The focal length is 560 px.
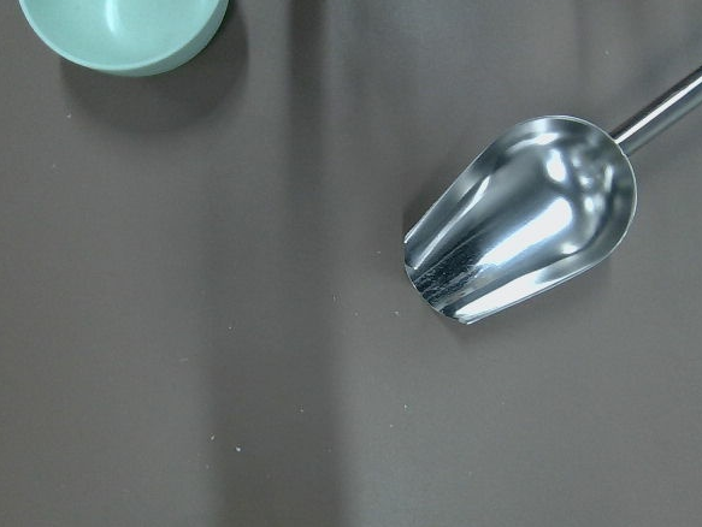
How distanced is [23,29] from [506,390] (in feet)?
1.391

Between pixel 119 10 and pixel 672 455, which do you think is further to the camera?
pixel 119 10

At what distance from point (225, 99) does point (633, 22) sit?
28.3cm

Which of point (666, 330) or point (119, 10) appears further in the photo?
point (119, 10)

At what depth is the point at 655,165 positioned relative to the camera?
0.369 meters

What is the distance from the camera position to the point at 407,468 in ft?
1.226

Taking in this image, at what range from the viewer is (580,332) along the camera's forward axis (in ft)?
1.208

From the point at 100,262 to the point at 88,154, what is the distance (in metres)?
0.077

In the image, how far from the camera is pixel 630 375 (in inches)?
14.37

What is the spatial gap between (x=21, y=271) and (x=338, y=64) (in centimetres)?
26.5

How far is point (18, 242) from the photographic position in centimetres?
39.6

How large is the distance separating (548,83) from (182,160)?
0.257m

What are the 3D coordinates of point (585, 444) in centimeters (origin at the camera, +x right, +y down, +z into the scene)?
(15.6, 12.0, 36.6)

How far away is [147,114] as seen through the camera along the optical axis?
39.4 centimetres

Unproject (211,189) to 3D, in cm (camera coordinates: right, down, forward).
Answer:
(-9.7, -5.1, 38.9)

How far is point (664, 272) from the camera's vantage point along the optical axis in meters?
0.366

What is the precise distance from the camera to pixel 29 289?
0.394 m

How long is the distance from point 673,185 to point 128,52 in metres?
0.380

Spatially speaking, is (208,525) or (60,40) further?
(208,525)

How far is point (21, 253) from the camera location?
1.298ft

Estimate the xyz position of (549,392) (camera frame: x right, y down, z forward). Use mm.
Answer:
(133, 86, 368)
